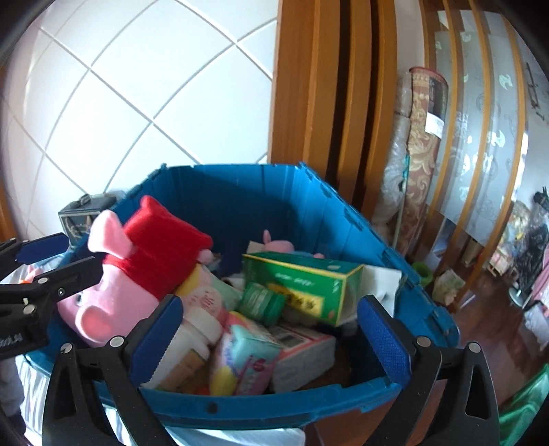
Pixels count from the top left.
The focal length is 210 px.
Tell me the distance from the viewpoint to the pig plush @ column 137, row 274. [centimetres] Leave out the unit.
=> 16.8
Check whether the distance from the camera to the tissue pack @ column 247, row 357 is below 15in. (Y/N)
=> Y
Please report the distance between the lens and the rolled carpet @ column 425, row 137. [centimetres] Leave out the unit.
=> 67.6
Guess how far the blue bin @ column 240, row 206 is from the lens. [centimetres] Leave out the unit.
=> 60.1
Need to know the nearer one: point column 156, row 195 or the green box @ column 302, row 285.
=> green box @ column 302, row 285
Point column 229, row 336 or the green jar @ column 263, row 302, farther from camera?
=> green jar @ column 263, row 302
